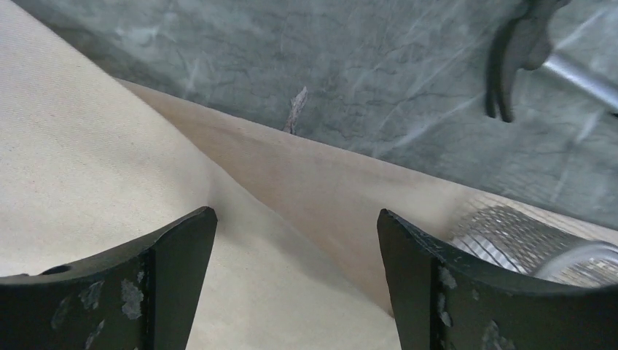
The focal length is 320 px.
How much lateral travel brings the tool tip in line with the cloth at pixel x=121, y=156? left 3.3 in
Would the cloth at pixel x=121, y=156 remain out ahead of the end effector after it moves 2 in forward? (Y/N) N
